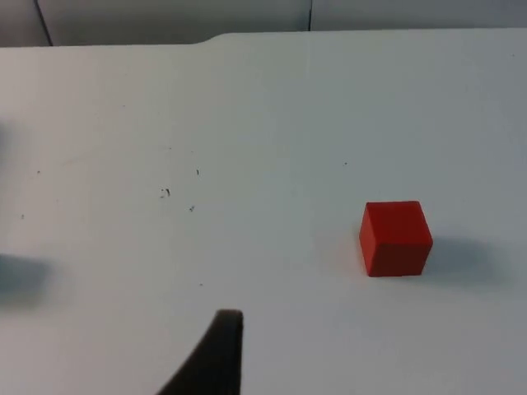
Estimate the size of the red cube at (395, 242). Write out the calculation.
Real span ≈ 6.8 cm
Edge pixels: (395, 202), (396, 276)
Span in pixels = sqrt((396 - 395)^2 + (276 - 202)^2) = 74 px
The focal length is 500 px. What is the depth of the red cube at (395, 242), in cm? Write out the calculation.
Depth = focal length * real span / span in pixels = 500 * 6.8 / 74 = 45.9 cm
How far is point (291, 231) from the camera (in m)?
0.500
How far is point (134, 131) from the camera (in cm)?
60.8
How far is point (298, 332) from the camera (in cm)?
42.7
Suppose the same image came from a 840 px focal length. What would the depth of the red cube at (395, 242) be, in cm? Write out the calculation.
Depth = focal length * real span / span in pixels = 840 * 6.8 / 74 = 77.2 cm
